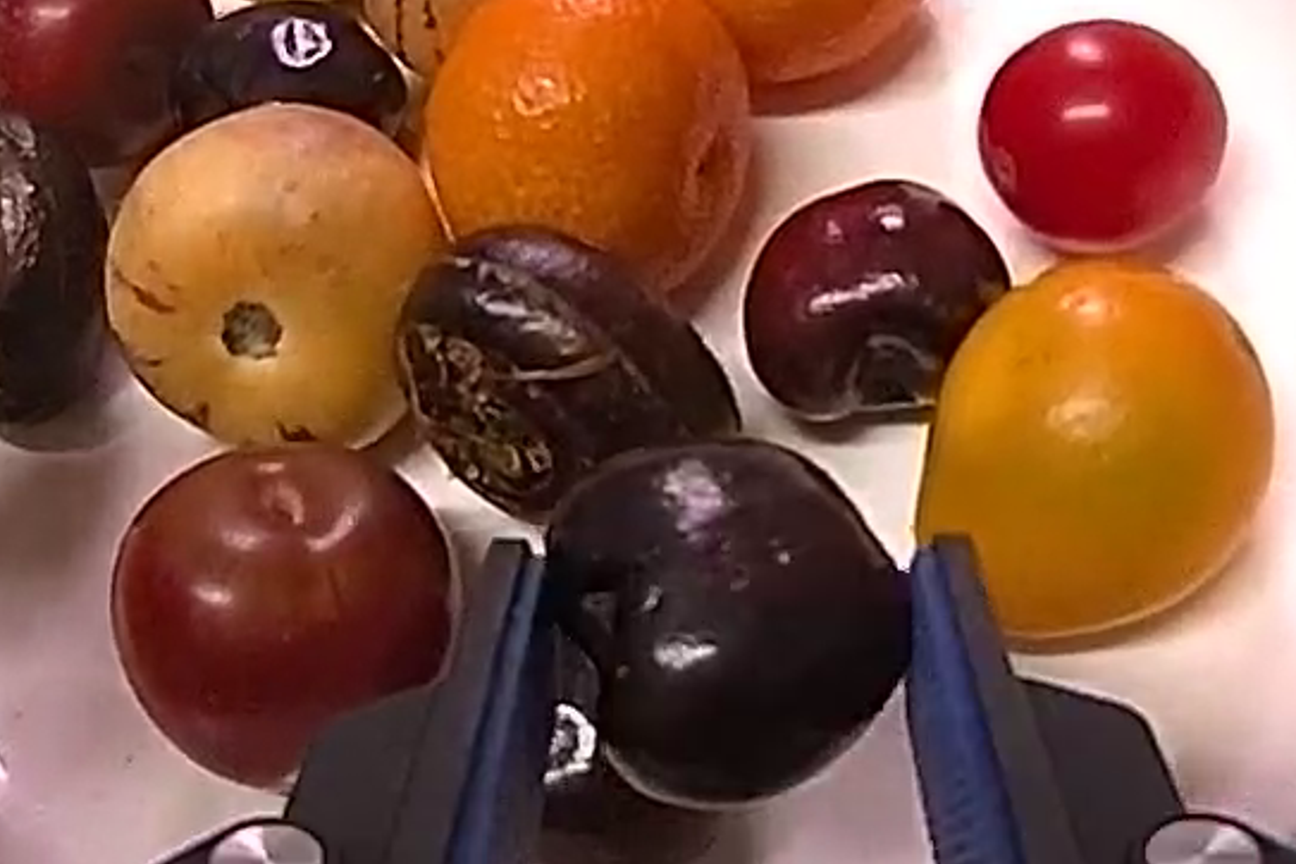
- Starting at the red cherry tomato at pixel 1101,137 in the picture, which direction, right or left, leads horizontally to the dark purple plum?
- left
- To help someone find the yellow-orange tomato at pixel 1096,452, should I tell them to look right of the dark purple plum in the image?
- yes
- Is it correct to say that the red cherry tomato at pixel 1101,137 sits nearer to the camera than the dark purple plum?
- no
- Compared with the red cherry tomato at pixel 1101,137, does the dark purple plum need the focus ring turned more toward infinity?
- no
